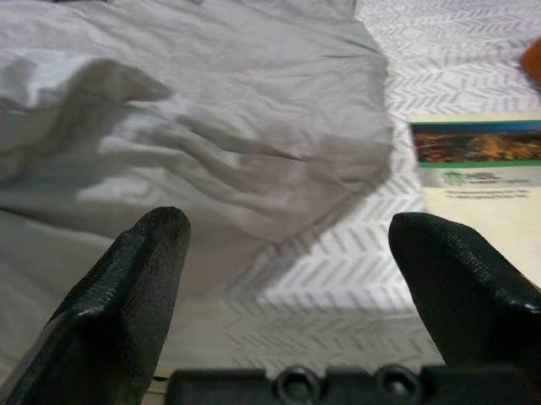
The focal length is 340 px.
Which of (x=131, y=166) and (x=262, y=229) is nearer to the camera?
(x=131, y=166)

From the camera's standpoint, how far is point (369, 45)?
62.6cm

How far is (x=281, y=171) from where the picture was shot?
0.322 metres

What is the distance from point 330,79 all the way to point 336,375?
1.847 ft

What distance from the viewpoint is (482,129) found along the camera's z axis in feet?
1.504

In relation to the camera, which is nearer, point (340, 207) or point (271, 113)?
point (340, 207)

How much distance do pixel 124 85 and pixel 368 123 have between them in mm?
338

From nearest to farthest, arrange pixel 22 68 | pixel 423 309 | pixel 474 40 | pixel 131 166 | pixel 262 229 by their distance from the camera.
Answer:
pixel 423 309, pixel 22 68, pixel 131 166, pixel 262 229, pixel 474 40

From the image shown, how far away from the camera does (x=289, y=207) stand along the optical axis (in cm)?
34.3

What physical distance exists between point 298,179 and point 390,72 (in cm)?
37.9

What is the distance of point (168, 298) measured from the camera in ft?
0.271

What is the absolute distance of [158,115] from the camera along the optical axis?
0.236 m

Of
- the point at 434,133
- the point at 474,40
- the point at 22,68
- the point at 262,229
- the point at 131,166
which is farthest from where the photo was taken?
the point at 474,40

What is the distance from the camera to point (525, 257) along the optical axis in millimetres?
333

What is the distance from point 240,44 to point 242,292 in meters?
0.563

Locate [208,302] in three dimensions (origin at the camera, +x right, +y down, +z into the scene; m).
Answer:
(-0.067, 0.109, 0.365)

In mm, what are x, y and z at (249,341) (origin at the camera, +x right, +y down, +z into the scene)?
(-26, 170, 411)

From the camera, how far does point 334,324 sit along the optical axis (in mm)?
365

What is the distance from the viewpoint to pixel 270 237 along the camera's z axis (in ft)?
1.174

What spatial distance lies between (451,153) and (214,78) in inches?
17.03

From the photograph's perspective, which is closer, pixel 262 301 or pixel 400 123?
pixel 262 301

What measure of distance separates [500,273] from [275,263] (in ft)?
1.051

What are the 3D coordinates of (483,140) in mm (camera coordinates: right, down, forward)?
(276, -77, 443)
